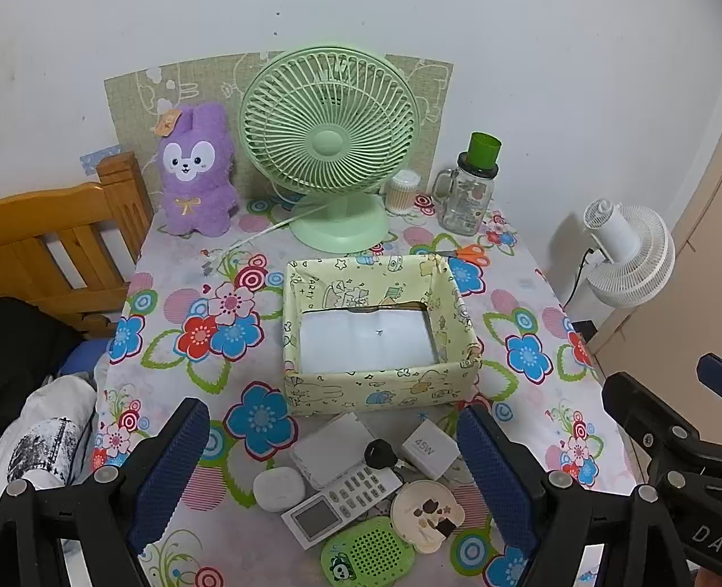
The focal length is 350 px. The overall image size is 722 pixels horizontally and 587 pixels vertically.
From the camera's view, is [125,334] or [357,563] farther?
[125,334]

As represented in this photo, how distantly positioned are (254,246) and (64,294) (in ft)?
1.92

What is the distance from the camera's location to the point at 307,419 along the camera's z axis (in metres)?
0.38

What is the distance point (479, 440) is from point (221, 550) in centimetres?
32.6

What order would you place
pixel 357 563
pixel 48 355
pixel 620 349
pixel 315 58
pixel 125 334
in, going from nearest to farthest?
1. pixel 357 563
2. pixel 315 58
3. pixel 125 334
4. pixel 48 355
5. pixel 620 349

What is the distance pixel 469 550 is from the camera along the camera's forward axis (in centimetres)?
29.2

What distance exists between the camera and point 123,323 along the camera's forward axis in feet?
1.41

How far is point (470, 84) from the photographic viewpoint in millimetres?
549

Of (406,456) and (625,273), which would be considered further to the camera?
(625,273)

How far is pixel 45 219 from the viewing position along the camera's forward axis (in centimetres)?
48.7

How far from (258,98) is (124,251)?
1.712 feet

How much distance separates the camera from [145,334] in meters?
0.42

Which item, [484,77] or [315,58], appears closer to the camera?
[315,58]

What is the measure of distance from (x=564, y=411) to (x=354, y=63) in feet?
1.67

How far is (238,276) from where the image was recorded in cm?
51.0

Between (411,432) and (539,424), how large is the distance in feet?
0.59

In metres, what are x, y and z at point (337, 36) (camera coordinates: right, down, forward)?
(-0.028, -0.411, 0.450)

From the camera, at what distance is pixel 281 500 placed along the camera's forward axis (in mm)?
300

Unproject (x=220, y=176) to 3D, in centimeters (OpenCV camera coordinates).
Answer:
(-22.4, -19.2, 51.1)

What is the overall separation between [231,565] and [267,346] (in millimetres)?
274

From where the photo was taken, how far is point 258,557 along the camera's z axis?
0.880 feet

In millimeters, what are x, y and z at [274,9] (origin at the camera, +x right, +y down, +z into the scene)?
(-119, -437, 393)

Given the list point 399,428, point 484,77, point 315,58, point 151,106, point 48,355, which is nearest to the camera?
point 315,58
